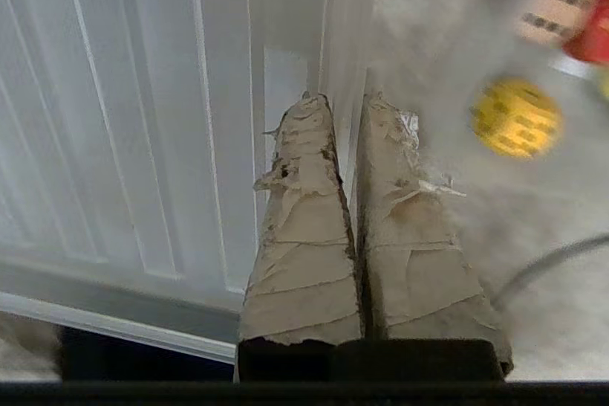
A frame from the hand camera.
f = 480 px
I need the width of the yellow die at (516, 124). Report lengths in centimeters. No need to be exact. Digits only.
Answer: 7
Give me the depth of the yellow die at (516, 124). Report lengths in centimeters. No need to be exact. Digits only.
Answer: 37
